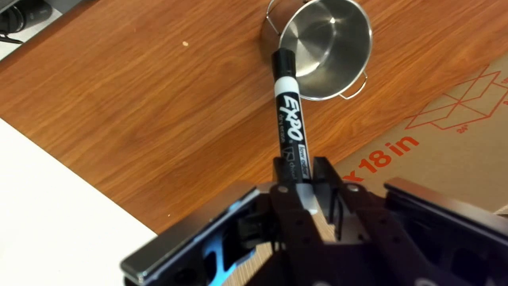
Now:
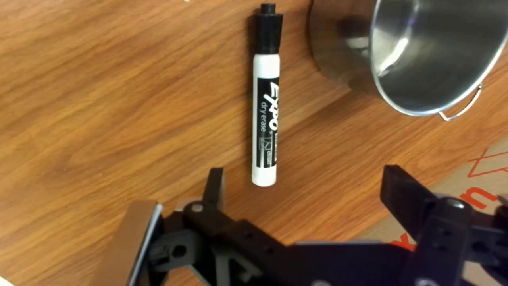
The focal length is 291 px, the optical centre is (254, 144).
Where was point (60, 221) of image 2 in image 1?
[134, 167]
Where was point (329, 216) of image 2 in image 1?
hidden
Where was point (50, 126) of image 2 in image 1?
[124, 119]
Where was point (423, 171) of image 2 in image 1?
[367, 127]
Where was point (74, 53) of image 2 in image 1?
[132, 81]
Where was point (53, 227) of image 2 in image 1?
[131, 171]
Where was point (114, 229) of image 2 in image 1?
[162, 172]
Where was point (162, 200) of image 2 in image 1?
[187, 154]
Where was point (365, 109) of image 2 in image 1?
hidden
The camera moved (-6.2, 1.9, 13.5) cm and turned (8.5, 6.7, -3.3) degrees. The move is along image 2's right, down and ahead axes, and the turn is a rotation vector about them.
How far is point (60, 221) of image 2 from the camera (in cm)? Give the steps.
Same point in image 1: (134, 167)
Lens distortion: small
Without the rotation = (134, 167) rotated by (-8.5, -6.7, 3.3) degrees = (86, 205)
Shift in x = 86 - 60 = 26 px
Pixels from centre = 86 - 254 = -168 px
Depth = (focal length * move right - pixels from centre * move ahead) / shift = (291 * (-6.2) - (-168) * 13.5) / 26 = (-1804.2 - (-2268)) / 26 = 463.8 / 26 = 17.8 cm
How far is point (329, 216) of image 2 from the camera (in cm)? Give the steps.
Same point in image 1: hidden, so can't triangulate
Depth ~ 27.6 cm
